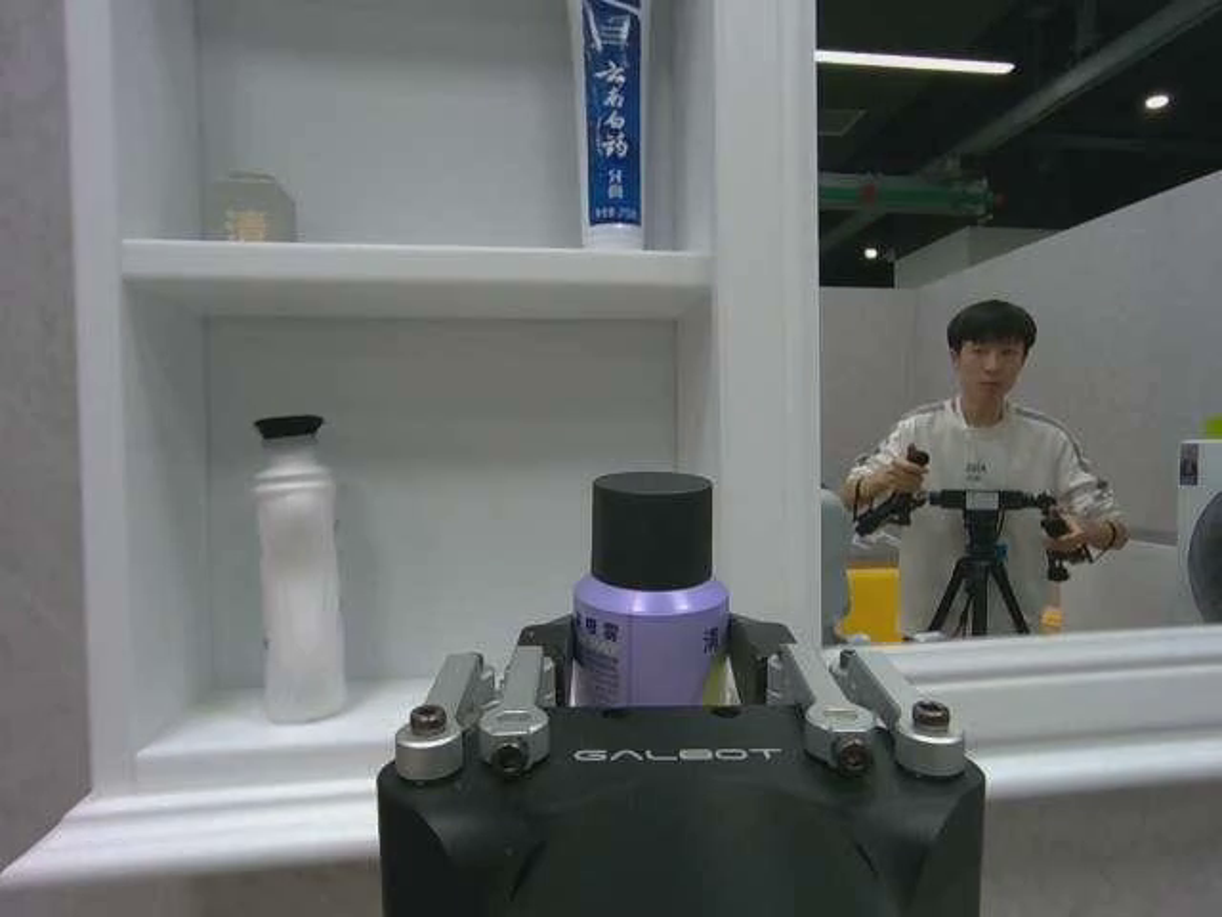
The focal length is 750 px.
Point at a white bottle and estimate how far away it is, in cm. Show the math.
Location: (294, 488)
Edges: (291, 418), (307, 719)
Size in pixels = √((307 - 291)² + (719 - 418)²) = 301 px
Actual size ≈ 14.6 cm
Distance from the camera = focal length × actual size / size in pixels = 750 × 14.6 / 301 = 36.4 cm
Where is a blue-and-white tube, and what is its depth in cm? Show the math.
Location: (621, 186)
Edges: (579, 125), (644, 125)
Size in pixels = 644 - 579 = 65 px
Actual size ≈ 3.4 cm
Distance from the camera = focal length × actual size / size in pixels = 750 × 3.4 / 65 = 39.2 cm
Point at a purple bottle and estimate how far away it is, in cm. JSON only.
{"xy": [652, 610], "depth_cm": 20.0}
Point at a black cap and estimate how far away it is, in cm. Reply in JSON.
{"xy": [652, 543], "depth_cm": 20.3}
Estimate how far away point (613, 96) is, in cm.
39.2
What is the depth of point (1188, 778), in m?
0.373
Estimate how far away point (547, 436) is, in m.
0.442
